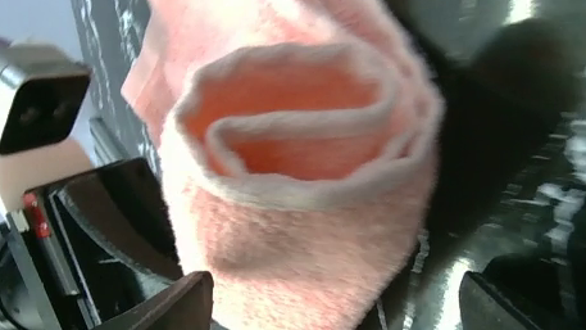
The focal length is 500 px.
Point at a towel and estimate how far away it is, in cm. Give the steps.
Pixel: (289, 103)
Edges: (162, 169), (428, 79)
Apparent span = √((428 - 162)² + (169 - 79)²) = 281 px
True span ≈ 7.6 cm
Distance from the camera = focal length · true span / apparent span = 500 · 7.6 / 281 = 13.5 cm
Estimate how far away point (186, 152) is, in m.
0.122
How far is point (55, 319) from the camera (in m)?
0.220
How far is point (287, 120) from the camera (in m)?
0.123
